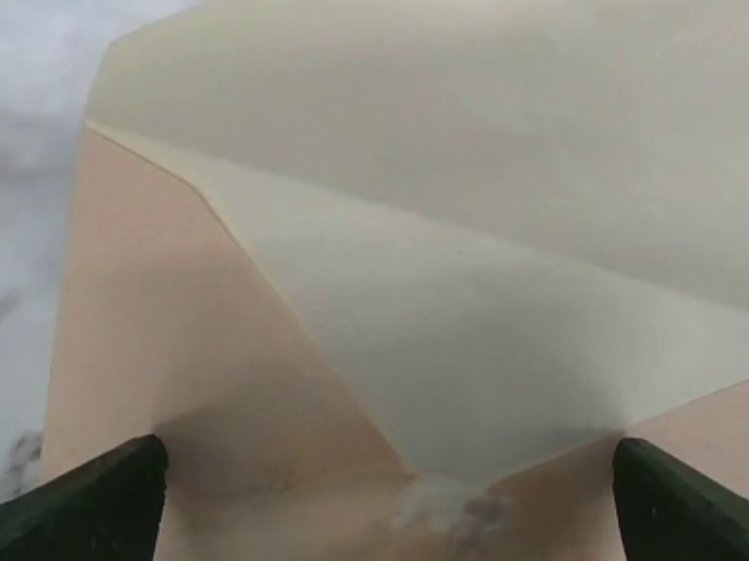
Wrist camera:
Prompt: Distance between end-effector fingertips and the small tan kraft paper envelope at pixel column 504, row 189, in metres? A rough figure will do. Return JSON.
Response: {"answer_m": 0.06}

